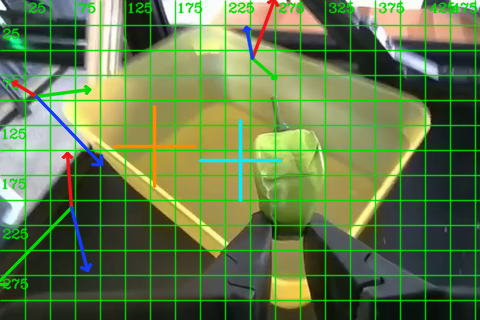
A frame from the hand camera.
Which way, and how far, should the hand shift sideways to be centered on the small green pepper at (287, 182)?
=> left: 0.4 centimeters
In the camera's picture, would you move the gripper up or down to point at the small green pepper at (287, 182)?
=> up
